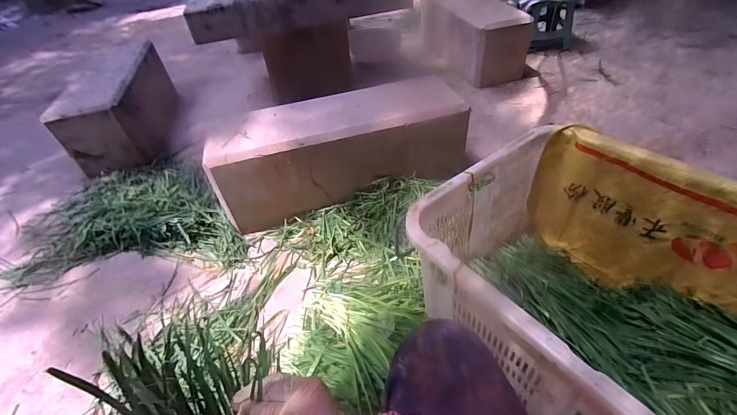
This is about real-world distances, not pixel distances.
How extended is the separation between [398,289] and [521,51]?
1.382 m

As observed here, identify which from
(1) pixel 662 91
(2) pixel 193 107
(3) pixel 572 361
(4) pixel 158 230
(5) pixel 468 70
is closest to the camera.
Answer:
(3) pixel 572 361

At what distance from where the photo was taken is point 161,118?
5.612 ft

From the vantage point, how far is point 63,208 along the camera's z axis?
1.412m

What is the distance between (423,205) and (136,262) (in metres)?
0.985

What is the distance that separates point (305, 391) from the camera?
1.144ft

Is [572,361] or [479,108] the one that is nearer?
[572,361]

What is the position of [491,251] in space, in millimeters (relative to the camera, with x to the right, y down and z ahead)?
(308, 109, 857)

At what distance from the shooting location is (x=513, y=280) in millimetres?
767

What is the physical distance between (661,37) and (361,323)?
2.233m

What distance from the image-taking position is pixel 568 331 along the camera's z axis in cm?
70.0

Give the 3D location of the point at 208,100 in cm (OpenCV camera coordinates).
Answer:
(-92.7, -62.1, 199.4)

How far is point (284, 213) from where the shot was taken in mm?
1134

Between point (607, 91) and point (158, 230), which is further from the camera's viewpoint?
point (607, 91)

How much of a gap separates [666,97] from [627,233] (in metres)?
1.017

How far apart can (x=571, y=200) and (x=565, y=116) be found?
2.689ft

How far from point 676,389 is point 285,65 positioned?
5.387 feet

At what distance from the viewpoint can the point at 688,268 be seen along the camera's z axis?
2.207 feet

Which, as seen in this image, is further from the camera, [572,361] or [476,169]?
[476,169]

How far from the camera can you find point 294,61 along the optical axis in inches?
60.38

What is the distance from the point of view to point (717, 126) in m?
1.245

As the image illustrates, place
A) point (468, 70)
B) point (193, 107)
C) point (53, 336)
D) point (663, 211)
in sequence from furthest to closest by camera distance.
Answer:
1. point (193, 107)
2. point (468, 70)
3. point (53, 336)
4. point (663, 211)

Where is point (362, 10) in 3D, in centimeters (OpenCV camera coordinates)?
(-2.4, -79.0, 138.1)
